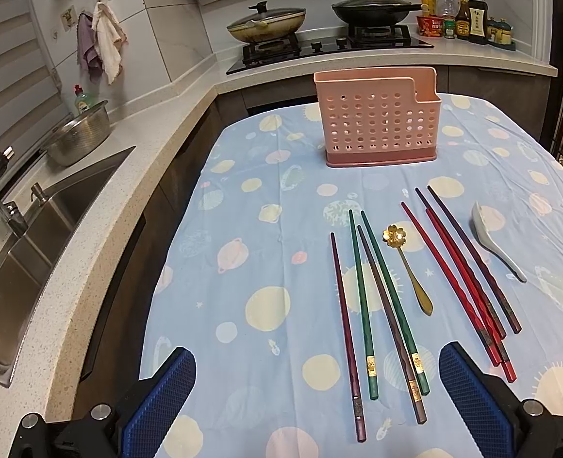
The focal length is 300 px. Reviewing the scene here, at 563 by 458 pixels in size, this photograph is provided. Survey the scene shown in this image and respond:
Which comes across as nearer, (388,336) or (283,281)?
(388,336)

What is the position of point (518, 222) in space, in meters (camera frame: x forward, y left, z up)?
(0.304, -0.310, 0.017)

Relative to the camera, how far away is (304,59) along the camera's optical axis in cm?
90.0

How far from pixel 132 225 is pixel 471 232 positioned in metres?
0.494

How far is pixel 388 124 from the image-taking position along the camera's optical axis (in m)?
0.403

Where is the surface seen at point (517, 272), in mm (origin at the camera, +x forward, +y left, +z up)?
(255, -262, -42)

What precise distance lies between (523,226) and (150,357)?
19.50 inches

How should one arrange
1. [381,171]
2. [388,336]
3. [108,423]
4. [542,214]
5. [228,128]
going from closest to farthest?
[108,423] < [388,336] < [542,214] < [381,171] < [228,128]

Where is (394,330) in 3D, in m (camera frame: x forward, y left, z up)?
(0.253, -0.105, -0.095)

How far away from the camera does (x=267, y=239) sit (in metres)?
0.382

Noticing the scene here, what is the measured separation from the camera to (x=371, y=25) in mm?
954

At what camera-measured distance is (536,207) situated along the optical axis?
1.032ft

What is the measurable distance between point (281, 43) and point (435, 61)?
23.75 inches

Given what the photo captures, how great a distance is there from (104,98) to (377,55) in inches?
38.37

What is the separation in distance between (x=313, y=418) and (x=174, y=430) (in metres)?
0.138

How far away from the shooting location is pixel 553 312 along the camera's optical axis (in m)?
0.208

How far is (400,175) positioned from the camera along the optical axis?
1.390ft

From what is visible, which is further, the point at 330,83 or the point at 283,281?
the point at 330,83

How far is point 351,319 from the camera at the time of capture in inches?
10.89

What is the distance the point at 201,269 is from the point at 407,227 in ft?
0.870

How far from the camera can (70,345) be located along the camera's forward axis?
0.888ft

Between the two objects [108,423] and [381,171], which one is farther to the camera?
[381,171]

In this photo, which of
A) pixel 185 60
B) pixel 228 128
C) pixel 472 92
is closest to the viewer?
pixel 228 128
